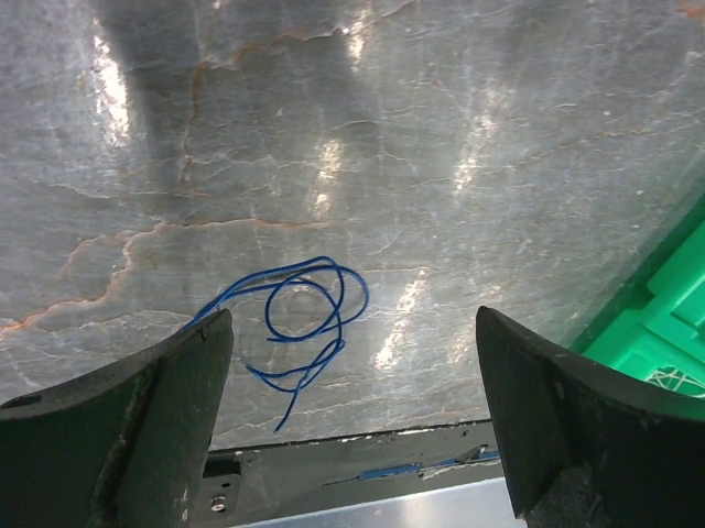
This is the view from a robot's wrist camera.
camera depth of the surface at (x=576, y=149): 19.6 cm
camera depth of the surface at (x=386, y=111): 16.1 cm
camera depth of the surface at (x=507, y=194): 20.3 cm
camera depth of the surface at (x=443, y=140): 17.5 cm
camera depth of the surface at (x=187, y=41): 12.9 cm
